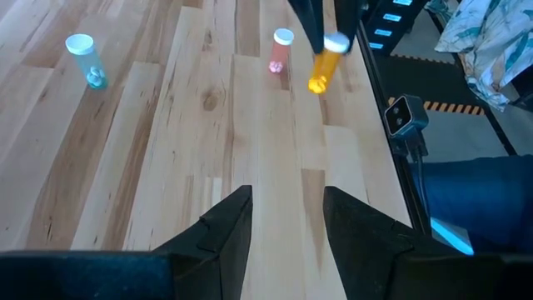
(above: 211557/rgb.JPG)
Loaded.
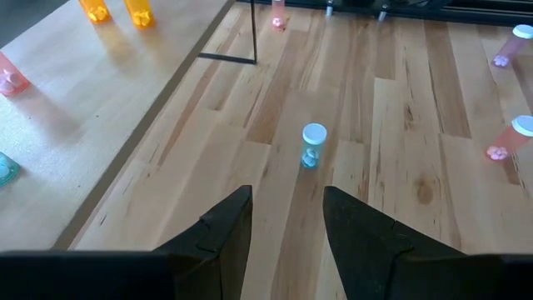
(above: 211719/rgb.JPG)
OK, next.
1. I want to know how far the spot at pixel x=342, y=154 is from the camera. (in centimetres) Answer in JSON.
{"answer_cm": 35.9}
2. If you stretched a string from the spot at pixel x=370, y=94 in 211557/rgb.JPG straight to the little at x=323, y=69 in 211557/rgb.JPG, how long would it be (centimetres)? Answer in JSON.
{"answer_cm": 16.9}
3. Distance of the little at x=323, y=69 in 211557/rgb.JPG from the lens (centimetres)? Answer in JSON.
{"answer_cm": 29.2}
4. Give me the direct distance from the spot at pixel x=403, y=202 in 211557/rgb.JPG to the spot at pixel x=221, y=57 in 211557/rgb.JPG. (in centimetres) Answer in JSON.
{"answer_cm": 32.6}
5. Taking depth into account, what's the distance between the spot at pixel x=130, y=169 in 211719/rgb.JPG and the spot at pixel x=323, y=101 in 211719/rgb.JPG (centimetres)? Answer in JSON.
{"answer_cm": 29.4}
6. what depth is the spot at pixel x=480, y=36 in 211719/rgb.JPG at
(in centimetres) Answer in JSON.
{"answer_cm": 50.1}
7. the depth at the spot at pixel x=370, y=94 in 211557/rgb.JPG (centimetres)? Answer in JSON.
{"answer_cm": 42.6}
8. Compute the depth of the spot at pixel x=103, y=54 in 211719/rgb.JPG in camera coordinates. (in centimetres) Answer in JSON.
{"answer_cm": 26.0}
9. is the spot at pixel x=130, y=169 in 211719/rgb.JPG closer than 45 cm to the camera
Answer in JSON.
{"answer": true}
